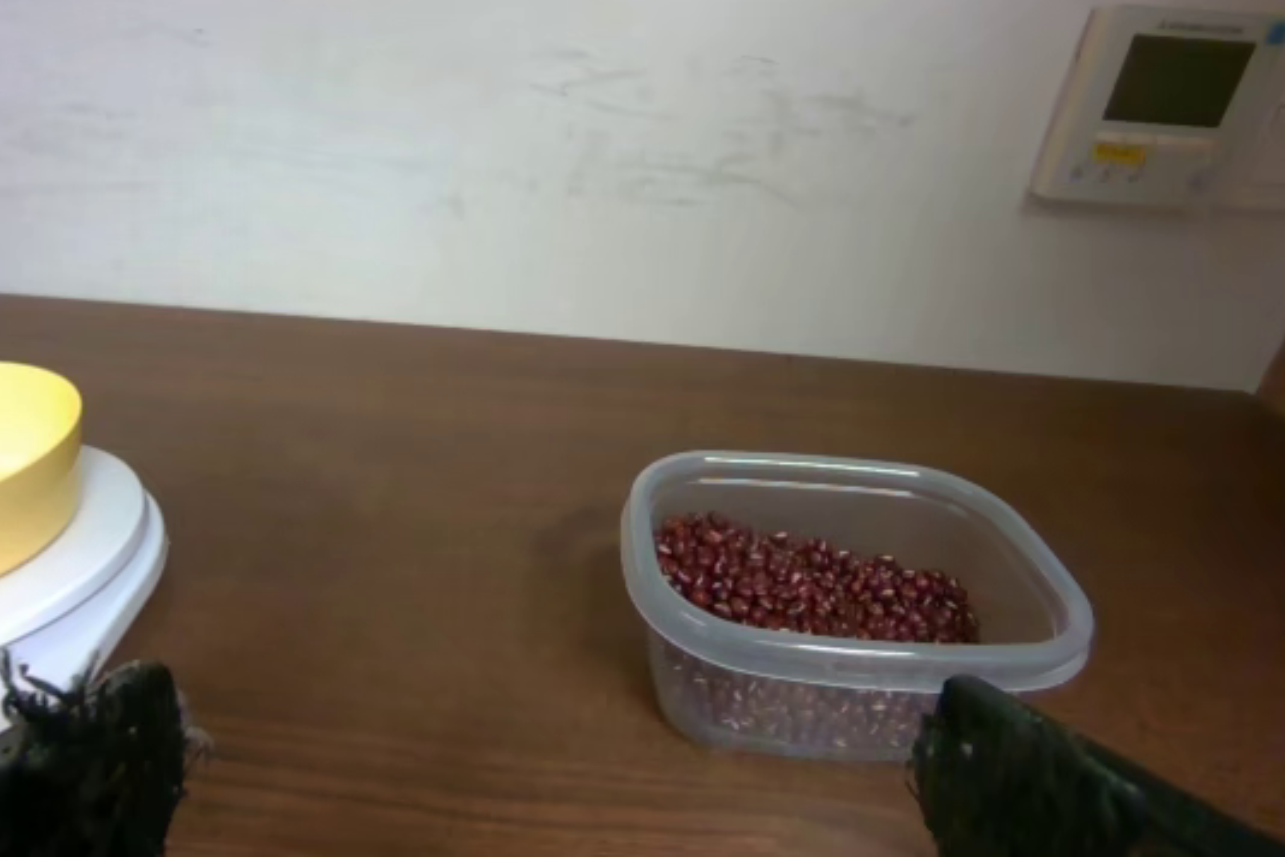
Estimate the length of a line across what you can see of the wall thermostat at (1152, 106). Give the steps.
True size: about 14.1 cm
Edge pixels: (1060, 100), (1267, 114)
Size in pixels = sqrt((1267 - 1060)^2 + (114 - 100)^2) = 207 px
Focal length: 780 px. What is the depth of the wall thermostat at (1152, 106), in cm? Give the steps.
Distance from the camera = focal length * true size / size in pixels = 780 * 14.1 / 207 = 53.1 cm
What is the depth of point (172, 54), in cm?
53.6
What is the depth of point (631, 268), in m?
0.605
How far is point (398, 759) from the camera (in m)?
0.282
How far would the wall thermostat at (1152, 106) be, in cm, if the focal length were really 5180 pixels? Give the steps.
Distance from the camera = focal length * true size / size in pixels = 5180 * 14.1 / 207 = 352.8 cm
